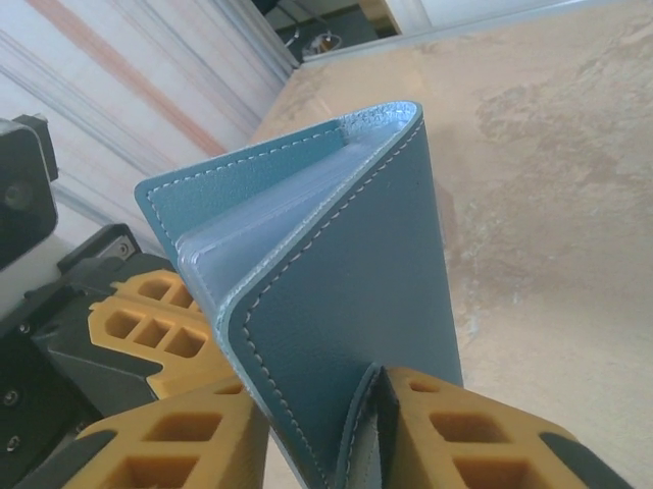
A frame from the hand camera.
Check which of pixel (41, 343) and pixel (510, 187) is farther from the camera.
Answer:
pixel (510, 187)
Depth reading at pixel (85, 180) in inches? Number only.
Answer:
25.8
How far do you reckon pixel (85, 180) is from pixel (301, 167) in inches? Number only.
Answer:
26.6
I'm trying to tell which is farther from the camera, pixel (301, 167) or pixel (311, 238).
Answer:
pixel (301, 167)
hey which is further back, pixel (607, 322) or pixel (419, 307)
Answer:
pixel (607, 322)
